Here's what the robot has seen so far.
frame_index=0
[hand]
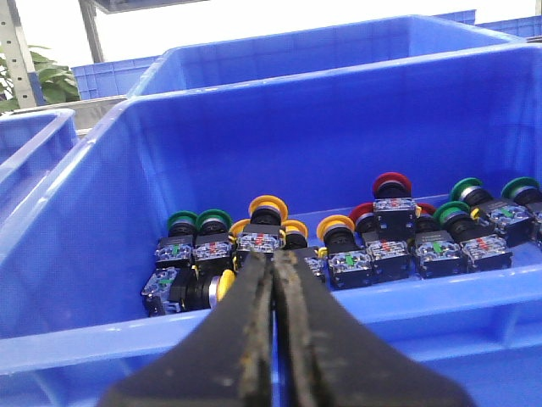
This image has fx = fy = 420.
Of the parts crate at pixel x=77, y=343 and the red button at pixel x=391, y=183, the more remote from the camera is the red button.
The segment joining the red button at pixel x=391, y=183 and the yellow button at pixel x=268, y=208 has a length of 5.0 in.
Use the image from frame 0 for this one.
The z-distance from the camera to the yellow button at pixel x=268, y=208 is 15.4 in.
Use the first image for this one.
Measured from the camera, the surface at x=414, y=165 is 18.2 in away.
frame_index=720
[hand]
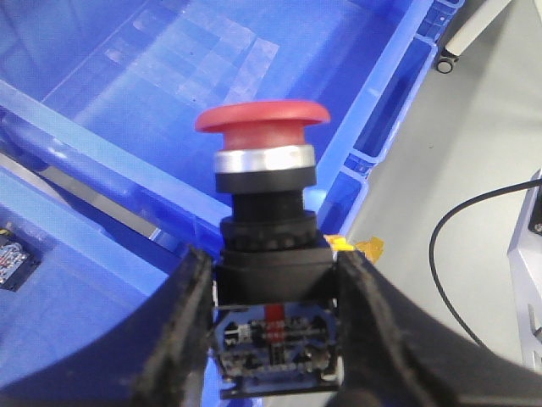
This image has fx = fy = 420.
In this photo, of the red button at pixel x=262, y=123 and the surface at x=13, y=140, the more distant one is the surface at x=13, y=140.
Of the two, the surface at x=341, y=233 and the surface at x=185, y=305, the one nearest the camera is the surface at x=185, y=305.
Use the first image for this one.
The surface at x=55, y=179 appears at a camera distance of 10.3 in.
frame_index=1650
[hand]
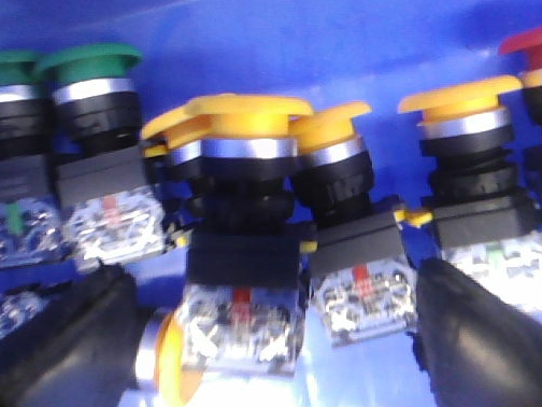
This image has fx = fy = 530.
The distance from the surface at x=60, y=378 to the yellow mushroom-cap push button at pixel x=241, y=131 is 3.3 in.
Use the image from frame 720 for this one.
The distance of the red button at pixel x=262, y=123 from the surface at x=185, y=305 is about 2.0 in.
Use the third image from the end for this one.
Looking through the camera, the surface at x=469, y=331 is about 7.1 in away.
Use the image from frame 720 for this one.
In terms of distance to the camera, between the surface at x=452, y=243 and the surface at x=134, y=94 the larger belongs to the surface at x=452, y=243.
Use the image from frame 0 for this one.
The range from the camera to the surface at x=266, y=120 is 16.7 in.
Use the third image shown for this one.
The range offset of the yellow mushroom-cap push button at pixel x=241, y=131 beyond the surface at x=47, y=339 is 2.5 in.
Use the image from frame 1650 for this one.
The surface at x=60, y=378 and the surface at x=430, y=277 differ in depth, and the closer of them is the surface at x=60, y=378.
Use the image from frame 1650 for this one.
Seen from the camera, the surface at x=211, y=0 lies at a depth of 7.9 in.
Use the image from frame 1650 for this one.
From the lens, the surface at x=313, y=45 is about 7.8 in away.
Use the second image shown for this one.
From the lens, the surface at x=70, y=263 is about 14.9 in away.
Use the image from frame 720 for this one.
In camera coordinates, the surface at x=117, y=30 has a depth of 20.7 in.
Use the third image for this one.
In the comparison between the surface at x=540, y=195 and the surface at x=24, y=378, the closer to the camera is the surface at x=24, y=378.
